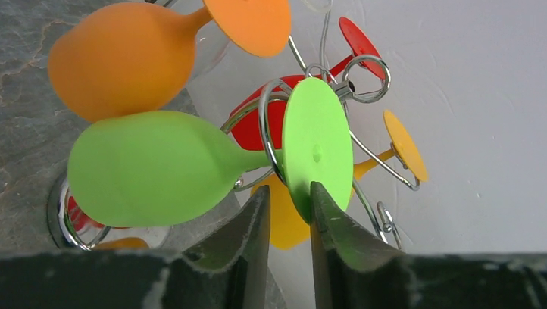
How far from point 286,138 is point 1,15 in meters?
0.452

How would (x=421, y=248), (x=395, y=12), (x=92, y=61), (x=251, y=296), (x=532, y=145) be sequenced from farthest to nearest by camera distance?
1. (x=421, y=248)
2. (x=395, y=12)
3. (x=532, y=145)
4. (x=92, y=61)
5. (x=251, y=296)

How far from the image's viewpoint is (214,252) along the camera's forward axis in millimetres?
76

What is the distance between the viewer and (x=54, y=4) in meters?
0.460

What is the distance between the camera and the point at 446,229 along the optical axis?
0.467 meters

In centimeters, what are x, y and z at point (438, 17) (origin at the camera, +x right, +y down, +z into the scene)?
(22.0, -18.4, 41.7)

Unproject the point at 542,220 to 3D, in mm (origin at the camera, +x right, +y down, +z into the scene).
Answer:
(353, 86, 402)

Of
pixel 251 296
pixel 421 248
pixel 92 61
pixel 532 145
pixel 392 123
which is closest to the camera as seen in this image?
pixel 251 296

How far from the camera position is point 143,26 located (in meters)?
0.203

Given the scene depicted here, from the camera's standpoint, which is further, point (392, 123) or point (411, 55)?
point (411, 55)

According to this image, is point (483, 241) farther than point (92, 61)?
Yes

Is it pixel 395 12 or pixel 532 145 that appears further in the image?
pixel 395 12

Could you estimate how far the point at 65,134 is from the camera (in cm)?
41.1

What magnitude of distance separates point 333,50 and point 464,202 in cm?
29.5

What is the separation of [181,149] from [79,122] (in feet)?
1.062

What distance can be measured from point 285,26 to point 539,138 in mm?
385

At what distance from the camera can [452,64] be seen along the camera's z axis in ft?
1.377

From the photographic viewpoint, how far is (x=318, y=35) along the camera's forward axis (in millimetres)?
507

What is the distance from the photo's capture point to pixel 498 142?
0.411 metres

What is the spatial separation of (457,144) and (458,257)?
469 mm

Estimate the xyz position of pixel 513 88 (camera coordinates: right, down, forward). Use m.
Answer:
(0.304, -0.084, 0.390)

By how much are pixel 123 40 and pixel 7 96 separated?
269mm

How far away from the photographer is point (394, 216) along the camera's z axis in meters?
0.504
